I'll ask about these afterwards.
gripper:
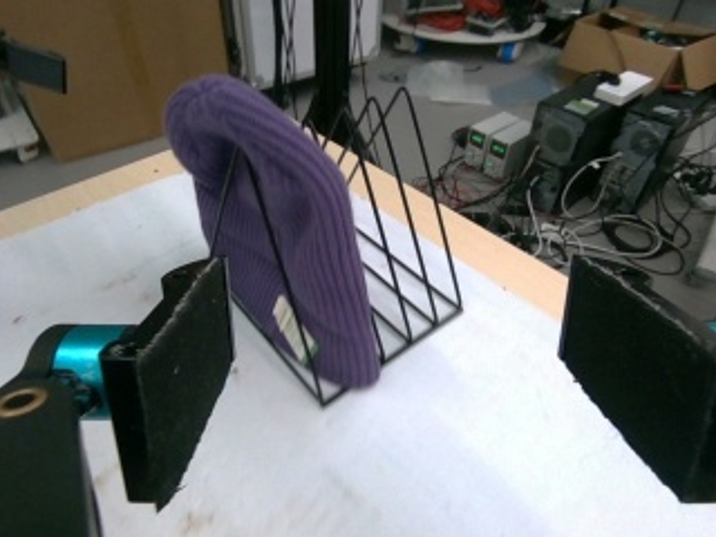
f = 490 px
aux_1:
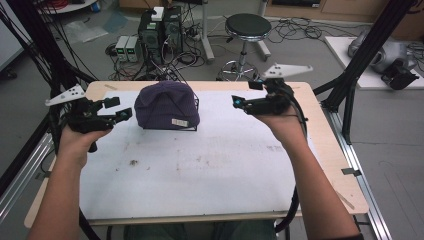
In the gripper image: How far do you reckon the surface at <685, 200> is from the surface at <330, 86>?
about 4.3 feet

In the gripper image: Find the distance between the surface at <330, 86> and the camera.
about 4.6 feet

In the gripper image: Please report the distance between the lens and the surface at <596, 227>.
about 5.2 feet

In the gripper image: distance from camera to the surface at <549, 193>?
about 5.2 feet

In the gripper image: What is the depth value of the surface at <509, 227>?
about 5.2 feet

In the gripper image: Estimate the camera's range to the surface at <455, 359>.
about 1.3 feet

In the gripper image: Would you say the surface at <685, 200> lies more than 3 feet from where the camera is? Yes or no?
yes

